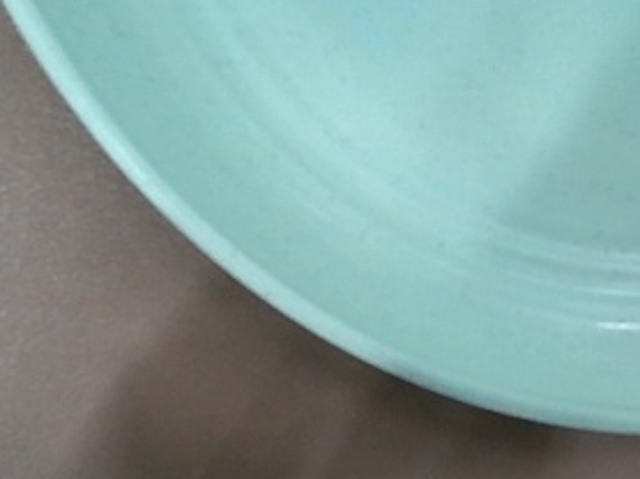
Operator: How far apart, point to point, are the surface at 178,388 and the surface at 509,450 in cm?
Robot: 5.9
Operator: Straight-line distance, the surface at 1,70 to the surface at 162,383 in cm?
Robot: 5.5
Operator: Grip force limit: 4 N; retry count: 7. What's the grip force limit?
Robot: 4 N
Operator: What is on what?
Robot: The pale green dish is on the brownish-grey surface.
Operator: In terms of depth, which comes first from the camera: the surface at 509,450 or the green plate @ 486,371?
Robot: green plate @ 486,371
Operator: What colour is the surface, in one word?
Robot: Brown
Operator: Estimate the true distance between the surface at 189,47 and the green plate @ 486,371. Report lengths in cm.
Robot: 6.2
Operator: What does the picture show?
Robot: Part of a smooth, pale green round dish with a raised rim is seen close up on a brownish-grey surface.
